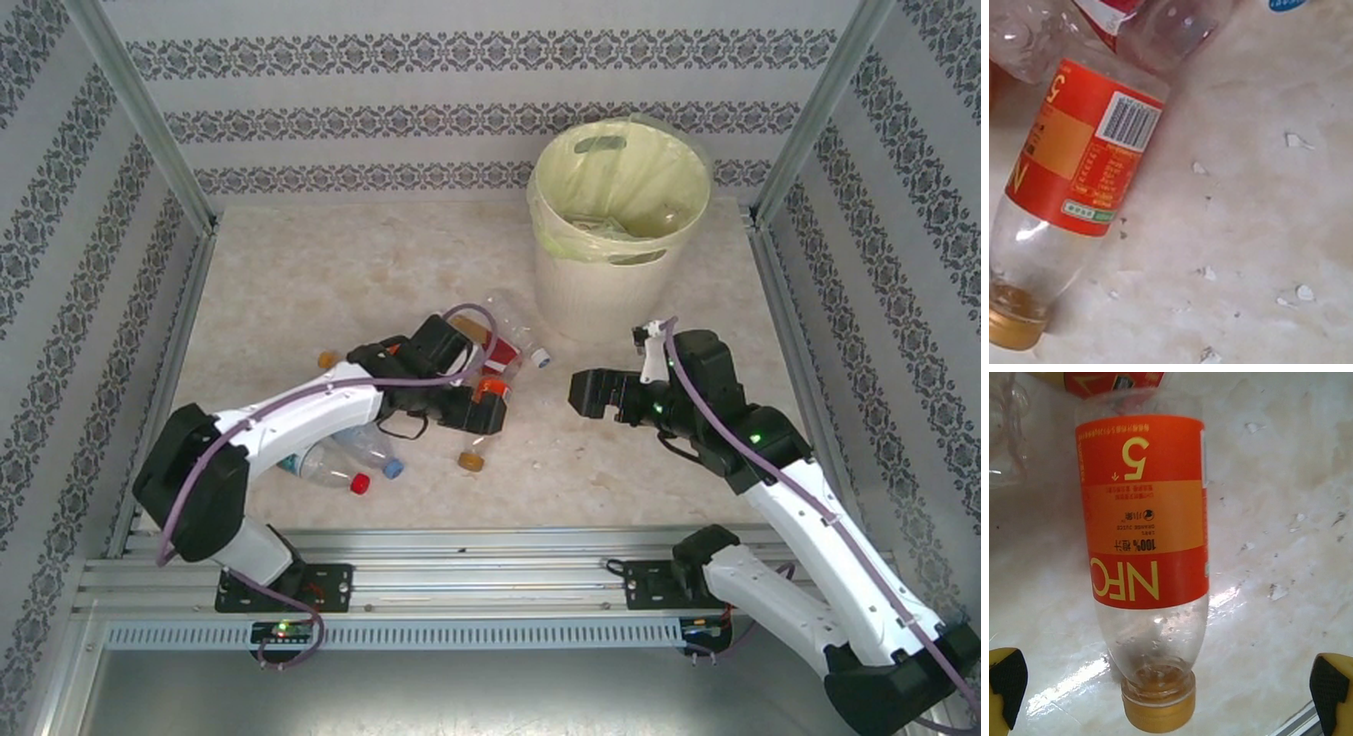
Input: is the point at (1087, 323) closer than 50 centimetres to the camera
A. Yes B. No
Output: A.
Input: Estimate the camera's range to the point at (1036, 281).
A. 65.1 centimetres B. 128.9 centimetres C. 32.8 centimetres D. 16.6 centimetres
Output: C.
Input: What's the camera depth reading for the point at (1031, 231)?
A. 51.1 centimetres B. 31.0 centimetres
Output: B.
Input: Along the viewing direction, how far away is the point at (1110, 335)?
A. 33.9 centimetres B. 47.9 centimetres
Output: A.
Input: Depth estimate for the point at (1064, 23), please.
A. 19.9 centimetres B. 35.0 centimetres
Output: B.
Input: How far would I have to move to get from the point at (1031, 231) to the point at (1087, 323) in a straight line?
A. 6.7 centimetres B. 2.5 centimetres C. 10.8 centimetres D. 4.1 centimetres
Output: A.
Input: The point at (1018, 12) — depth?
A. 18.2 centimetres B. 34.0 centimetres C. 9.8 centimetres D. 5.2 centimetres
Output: B.
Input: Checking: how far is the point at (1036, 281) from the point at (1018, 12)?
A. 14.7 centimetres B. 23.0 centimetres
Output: A.
